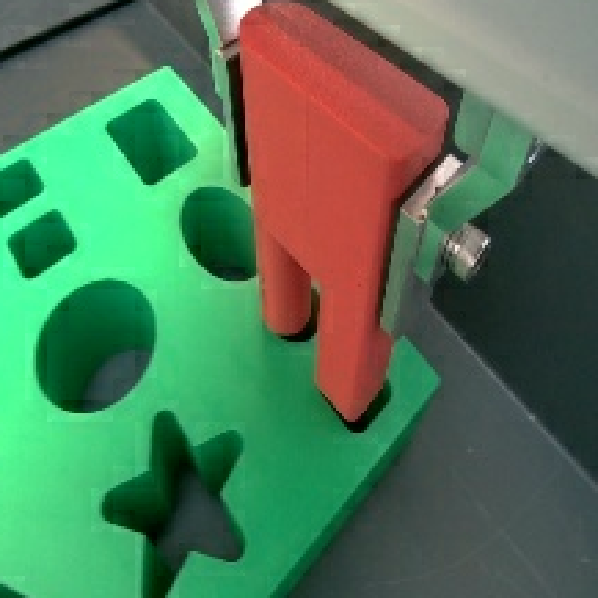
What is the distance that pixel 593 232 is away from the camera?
19.9 centimetres

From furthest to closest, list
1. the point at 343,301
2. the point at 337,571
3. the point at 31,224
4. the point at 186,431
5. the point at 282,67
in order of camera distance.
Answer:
the point at 31,224
the point at 337,571
the point at 186,431
the point at 343,301
the point at 282,67

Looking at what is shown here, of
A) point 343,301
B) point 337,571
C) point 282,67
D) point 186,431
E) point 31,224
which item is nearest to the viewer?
point 282,67

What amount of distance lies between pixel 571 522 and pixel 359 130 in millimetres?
207

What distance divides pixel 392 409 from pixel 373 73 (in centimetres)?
11.2

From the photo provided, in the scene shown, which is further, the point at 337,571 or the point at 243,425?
the point at 337,571

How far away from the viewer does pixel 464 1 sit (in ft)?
0.23

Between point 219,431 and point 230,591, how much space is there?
4.7 cm

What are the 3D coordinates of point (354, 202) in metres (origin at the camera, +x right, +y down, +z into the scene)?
(0.015, -0.019, 0.115)

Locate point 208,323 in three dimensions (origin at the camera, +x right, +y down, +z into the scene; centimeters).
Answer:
(-4.2, 0.9, 20.1)

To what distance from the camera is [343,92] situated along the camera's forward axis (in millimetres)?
108

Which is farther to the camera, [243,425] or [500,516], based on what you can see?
[500,516]

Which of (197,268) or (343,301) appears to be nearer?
(343,301)

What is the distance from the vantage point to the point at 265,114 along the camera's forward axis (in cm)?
12.7

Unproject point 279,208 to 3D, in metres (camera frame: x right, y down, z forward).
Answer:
(-0.006, -0.023, 0.144)

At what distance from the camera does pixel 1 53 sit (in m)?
0.36

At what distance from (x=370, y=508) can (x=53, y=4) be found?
0.40m

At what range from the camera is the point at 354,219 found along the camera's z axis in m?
0.12

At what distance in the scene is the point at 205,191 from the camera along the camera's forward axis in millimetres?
242

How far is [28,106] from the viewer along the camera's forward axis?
1.108 ft

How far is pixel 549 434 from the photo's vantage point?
0.24 meters

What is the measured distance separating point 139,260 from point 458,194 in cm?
16.4

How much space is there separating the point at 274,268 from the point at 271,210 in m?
0.03
